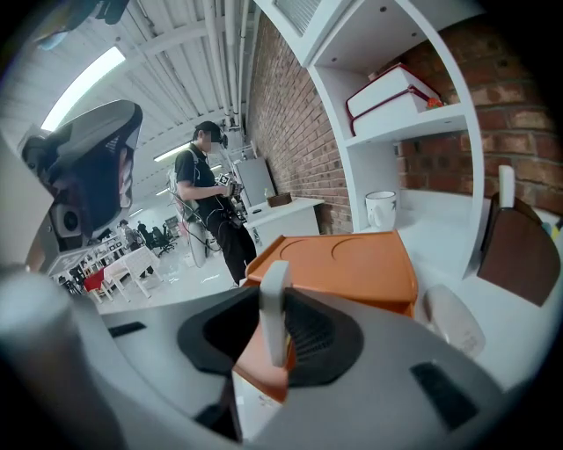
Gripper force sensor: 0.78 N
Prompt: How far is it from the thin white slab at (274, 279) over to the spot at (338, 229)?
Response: That's roughly 102.2 cm.

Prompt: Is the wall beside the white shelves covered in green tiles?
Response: No, it's brick.

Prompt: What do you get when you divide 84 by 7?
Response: Dividing 84 by 7 gives 12.

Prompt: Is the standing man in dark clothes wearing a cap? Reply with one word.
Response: Yes

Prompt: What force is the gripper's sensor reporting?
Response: The gripper's force sensor reports 0.78 N.

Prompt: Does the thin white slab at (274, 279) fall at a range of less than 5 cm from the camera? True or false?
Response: False.

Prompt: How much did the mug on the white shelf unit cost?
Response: I can't tell the mug's price from the photo.

